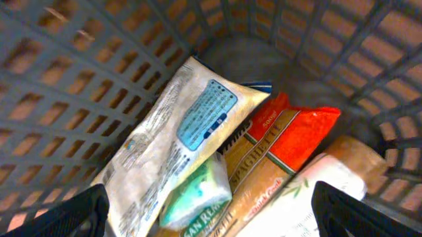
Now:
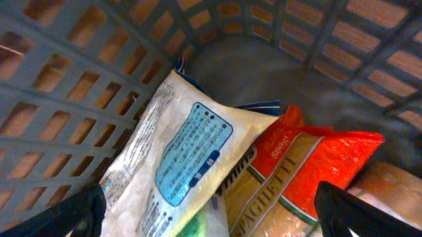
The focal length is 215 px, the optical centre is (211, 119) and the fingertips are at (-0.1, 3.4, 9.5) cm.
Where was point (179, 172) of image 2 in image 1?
[196, 127]
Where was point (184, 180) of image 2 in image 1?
[200, 132]
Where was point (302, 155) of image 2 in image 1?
[284, 123]
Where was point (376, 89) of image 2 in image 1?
[342, 82]
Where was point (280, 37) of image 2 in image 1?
[276, 39]
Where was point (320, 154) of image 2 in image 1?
[297, 122]
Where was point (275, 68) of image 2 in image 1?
[270, 63]
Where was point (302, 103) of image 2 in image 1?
[289, 91]
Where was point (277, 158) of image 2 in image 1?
[267, 127]
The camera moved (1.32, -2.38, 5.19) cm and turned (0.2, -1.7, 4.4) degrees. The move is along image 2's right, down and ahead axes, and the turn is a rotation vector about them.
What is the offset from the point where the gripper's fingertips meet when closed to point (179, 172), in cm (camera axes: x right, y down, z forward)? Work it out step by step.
Match in image 1: (196, 127)
Lens distortion: small
Corrected for the turn = (196, 127) rotated by (-0.2, 1.7, -4.4) degrees = (203, 129)
Disparity in y = 129 - 172 = -43 px
Pixels from centre = 129 - 119 = 10 px
Depth = (focal length * move down - pixels from centre * move ahead) / disparity = (215 * (-2.38) - 10 * 5.19) / (-43) = (-511.7 - 51.9) / (-43) = -563.6 / (-43) = 13.1 cm
Right of the camera = (x - centre x) * depth / focal length = (179 - 211) * 13.1 / 215 = -1.9 cm
Down from the camera = (y - centre y) * depth / focal length = (172 - 119) * 13.1 / 215 = 3.2 cm
From the fingertips = (right, down, depth) - fingertips = (-1.9, 3.2, 13.1) - (-0.1, 3.4, 9.5) = (-1.8, -0.2, 3.6) cm
Between the fingers? no
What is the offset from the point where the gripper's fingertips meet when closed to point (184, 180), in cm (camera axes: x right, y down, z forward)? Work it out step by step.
Match in image 1: (200, 132)
Lens distortion: small
Corrected for the turn = (200, 132) rotated by (-0.2, 1.7, -4.4) degrees = (207, 133)
Disparity in y = 133 - 180 = -47 px
Pixels from centre = 133 - 119 = 14 px
Depth = (focal length * move down - pixels from centre * move ahead) / disparity = (215 * (-2.38) - 14 * 5.19) / (-47) = (-511.7 - 72.66) / (-47) = -584.36 / (-47) = 12.4 cm
Right of the camera = (x - centre x) * depth / focal length = (184 - 211) * 12.4 / 215 = -1.6 cm
Down from the camera = (y - centre y) * depth / focal length = (180 - 119) * 12.4 / 215 = 3.5 cm
From the fingertips = (right, down, depth) - fingertips = (-1.6, 3.5, 12.4) - (-0.1, 3.4, 9.5) = (-1.5, 0.1, 2.9) cm
Between the fingers? no
